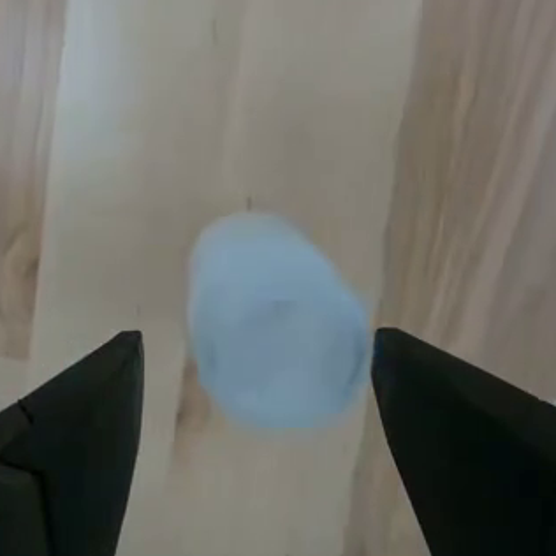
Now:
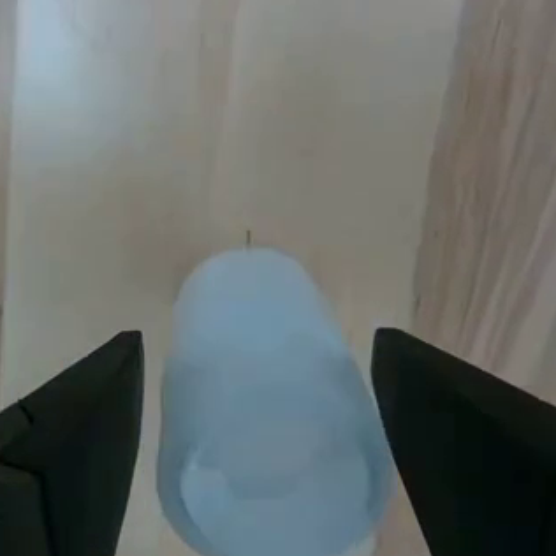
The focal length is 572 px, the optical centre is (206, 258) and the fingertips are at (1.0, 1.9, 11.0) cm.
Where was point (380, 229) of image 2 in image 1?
[357, 198]
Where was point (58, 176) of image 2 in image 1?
[92, 155]
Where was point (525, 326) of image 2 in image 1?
[476, 280]
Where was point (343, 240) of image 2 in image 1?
[327, 206]
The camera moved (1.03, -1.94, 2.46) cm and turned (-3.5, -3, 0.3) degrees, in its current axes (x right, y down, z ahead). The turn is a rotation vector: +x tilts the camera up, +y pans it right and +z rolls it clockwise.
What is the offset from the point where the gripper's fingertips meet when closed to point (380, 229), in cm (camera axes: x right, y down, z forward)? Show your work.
Match in image 1: (357, 198)
Lens distortion: small
Without the rotation = (357, 198) rotated by (3.5, 3, -0.3) degrees = (391, 160)
Shift in y = 160 - 229 = -69 px
Pixels from centre = 160 - 258 = -98 px
Depth = (focal length · move down - pixels from centre · move ahead) / shift = (572 · (-1.94) - (-98) · 2.46) / (-69) = (-1109.68 - (-241.08)) / (-69) = -868.6 / (-69) = 12.6 cm
Right of the camera = (x - centre x) · depth / focal length = (380 - 206) · 12.6 / 572 = 3.8 cm
Down from the camera = (y - centre y) · depth / focal length = (229 - 258) · 12.6 / 572 = -0.6 cm
Offset = (right, down, depth) - fingertips = (3.8, -0.6, 12.6) - (1.0, 1.9, 11.0) = (2.8, -2.5, 1.6) cm
Would closing now pinch that exact spot? no
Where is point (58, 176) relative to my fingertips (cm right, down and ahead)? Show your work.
Match in image 1: (92, 155)
Lens distortion: small
Without the rotation = (92, 155) rotated by (3.5, 3, -0.3) degrees = (121, 120)
Shift in x = 121 - 58 = 63 px
Pixels from centre = 121 - 206 = -85 px
Depth = (focal length · move right - pixels from centre · move ahead) / shift = (572 · 1.03 - (-85) · 2.46) / 63 = (589.16 - (-209.1)) / 63 = 798.26 / 63 = 12.7 cm
Right of the camera = (x - centre x) · depth / focal length = (58 - 206) · 12.7 / 572 = -3.3 cm
Down from the camera = (y - centre y) · depth / focal length = (176 - 258) · 12.7 / 572 = -1.8 cm
Offset = (right, down, depth) - fingertips = (-3.3, -1.8, 12.7) - (1.0, 1.9, 11.0) = (-4.3, -3.7, 1.7) cm
Would closing now pinch that exact spot? no
